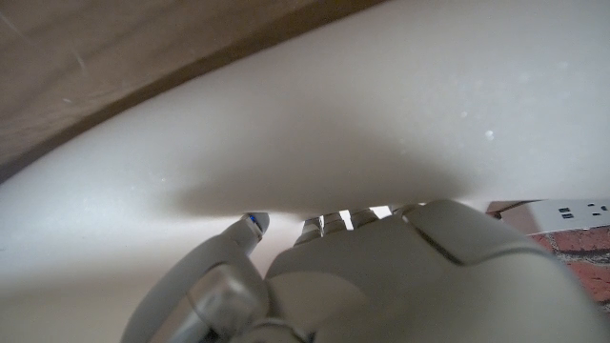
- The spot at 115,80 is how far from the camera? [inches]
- 2.9in.
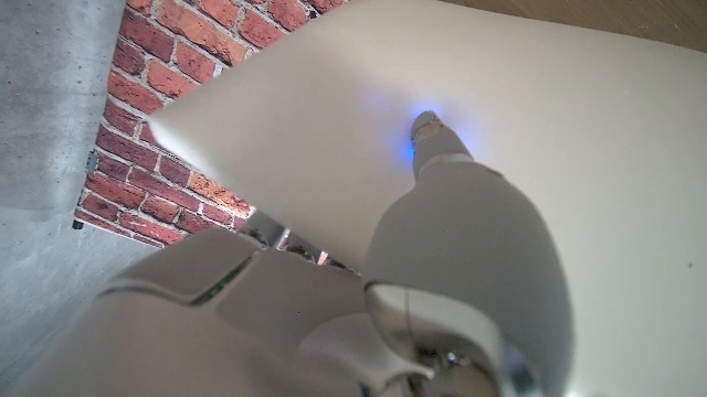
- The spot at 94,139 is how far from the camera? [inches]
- 26.2in.
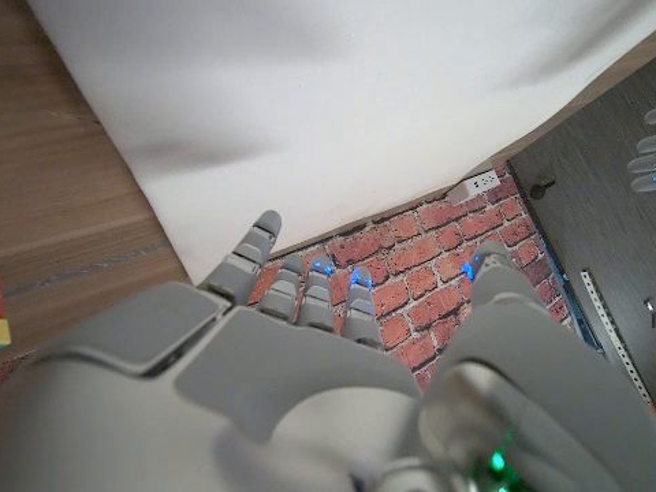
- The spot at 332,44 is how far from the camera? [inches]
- 7.1in.
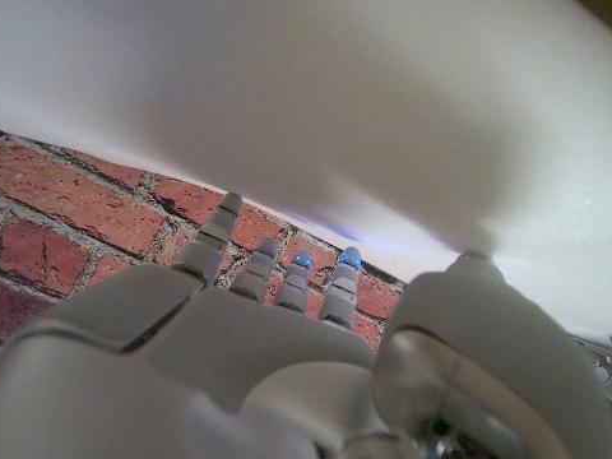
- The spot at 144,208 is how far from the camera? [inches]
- 14.6in.
